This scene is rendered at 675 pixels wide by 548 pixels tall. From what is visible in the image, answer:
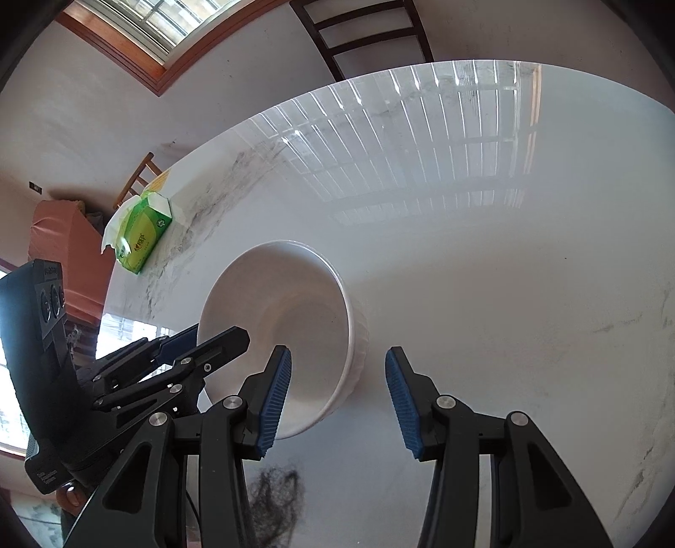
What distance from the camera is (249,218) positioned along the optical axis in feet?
0.892

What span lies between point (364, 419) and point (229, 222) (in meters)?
0.259

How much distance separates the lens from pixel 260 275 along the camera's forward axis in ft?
0.568

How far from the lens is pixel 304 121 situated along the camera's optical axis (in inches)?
11.59

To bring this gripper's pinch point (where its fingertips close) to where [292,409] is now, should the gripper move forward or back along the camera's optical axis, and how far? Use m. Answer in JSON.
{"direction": "forward", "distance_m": 0.033}

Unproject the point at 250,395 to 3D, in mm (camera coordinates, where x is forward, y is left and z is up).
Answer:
(83, 31, -39)

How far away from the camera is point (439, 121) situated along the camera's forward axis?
0.671 feet

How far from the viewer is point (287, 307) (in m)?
0.196

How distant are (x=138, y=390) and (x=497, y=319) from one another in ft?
0.682

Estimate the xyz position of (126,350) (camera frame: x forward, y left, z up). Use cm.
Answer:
(14.3, 15.7, -4.8)

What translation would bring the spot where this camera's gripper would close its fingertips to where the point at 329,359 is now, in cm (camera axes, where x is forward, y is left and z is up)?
(5.1, 0.6, -1.6)

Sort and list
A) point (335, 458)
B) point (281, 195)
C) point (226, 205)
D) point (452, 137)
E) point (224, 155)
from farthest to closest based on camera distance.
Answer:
point (224, 155), point (226, 205), point (281, 195), point (452, 137), point (335, 458)

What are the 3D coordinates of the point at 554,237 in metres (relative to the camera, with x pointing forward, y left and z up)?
(0.134, -0.155, 0.034)

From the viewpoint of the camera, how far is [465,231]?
16.6 cm

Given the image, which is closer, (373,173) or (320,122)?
(373,173)

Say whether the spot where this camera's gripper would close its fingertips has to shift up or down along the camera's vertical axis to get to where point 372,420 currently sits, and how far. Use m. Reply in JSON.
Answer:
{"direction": "down", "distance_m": 0.053}

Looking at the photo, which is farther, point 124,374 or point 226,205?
point 226,205

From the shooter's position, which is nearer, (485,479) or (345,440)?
(485,479)

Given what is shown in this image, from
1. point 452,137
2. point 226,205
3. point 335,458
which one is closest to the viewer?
point 335,458

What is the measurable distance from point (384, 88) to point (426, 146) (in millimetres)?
136

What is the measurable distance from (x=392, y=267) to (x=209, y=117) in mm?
1189

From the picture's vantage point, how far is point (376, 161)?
220 mm

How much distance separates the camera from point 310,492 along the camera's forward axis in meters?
0.153

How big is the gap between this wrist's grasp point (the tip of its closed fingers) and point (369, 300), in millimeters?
64

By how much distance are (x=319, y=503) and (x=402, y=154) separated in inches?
11.92

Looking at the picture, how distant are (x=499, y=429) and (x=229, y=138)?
511 mm

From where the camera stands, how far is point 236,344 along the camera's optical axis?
154mm
